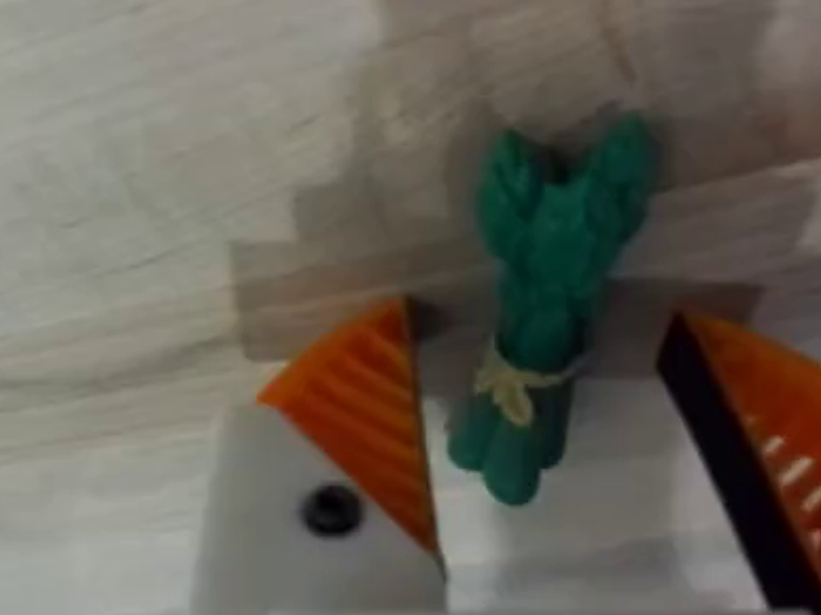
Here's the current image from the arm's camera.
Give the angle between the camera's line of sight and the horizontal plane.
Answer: 59 degrees.
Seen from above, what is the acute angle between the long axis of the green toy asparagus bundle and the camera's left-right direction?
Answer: 76 degrees.
